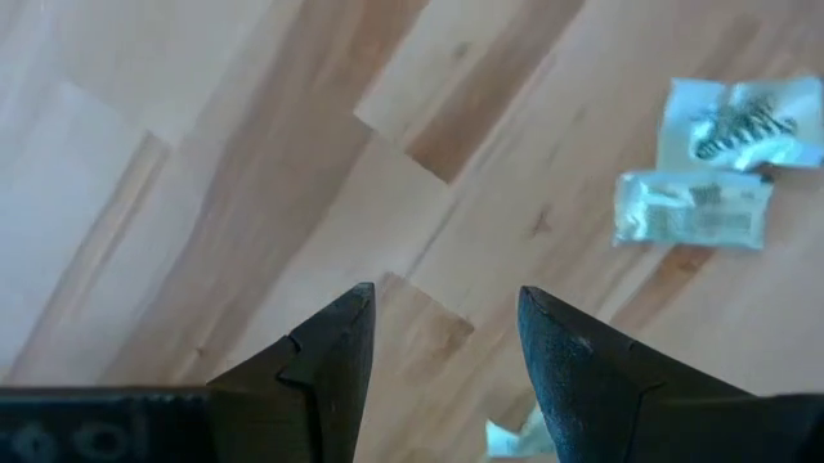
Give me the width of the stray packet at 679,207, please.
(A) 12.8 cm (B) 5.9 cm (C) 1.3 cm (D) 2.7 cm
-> D
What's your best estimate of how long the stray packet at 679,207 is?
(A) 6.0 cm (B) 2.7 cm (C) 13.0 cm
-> A
